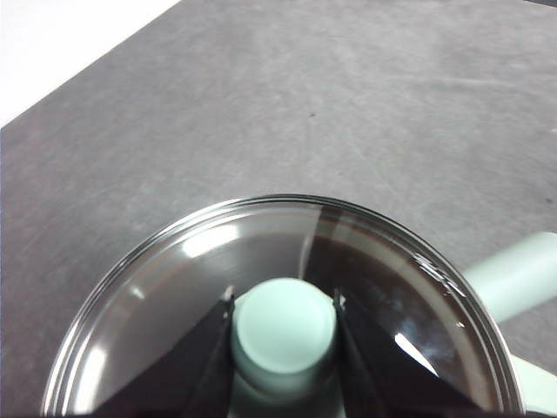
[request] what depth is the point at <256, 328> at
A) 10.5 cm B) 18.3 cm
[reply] A
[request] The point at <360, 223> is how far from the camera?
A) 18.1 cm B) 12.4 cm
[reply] A
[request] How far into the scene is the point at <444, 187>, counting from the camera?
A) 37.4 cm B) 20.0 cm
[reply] A
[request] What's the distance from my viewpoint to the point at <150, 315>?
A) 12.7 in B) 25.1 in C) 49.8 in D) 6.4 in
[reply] D
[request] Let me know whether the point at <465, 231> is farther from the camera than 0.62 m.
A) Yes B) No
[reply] B
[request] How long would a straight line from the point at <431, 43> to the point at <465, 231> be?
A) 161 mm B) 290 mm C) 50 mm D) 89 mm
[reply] B
